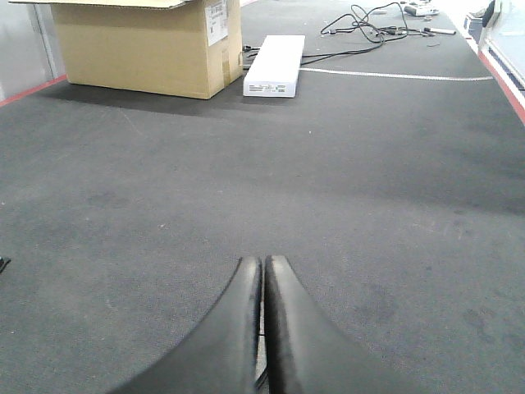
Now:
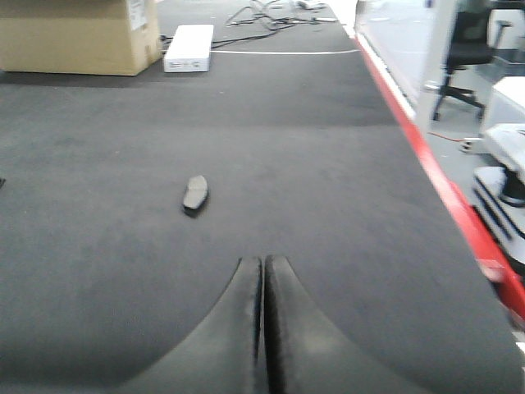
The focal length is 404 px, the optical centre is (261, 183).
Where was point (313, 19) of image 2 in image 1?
[426, 30]
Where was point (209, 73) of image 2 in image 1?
[296, 100]
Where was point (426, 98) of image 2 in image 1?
out of view
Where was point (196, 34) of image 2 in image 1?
[284, 48]
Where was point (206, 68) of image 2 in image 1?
[293, 93]
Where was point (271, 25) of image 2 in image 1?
[374, 35]
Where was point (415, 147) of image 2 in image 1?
out of view
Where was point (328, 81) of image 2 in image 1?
[456, 125]
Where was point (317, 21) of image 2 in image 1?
[432, 33]
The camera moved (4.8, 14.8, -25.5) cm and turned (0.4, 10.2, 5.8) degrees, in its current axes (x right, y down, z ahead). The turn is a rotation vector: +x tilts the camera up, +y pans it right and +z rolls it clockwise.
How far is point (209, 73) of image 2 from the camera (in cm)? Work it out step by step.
Match in image 1: (296, 100)
Lens distortion: small
Corrected for the turn = (296, 100) rotated by (-0.4, -10.2, -5.8) degrees = (216, 103)
Disparity in y = 103 - 73 = 30 px
Pixels from centre = 103 - 183 = -80 px
Depth = (focal length × move down - pixels from centre × move ahead) / disparity = (404 × 14.8 - (-80) × (-25.5)) / 30 = (5979.2 - 2040) / 30 = 3939.2 / 30 = 131.3 cm
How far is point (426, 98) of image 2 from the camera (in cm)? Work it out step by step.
Match in image 1: out of view, so can't triangulate
Estimated depth ≈ 90.4 cm
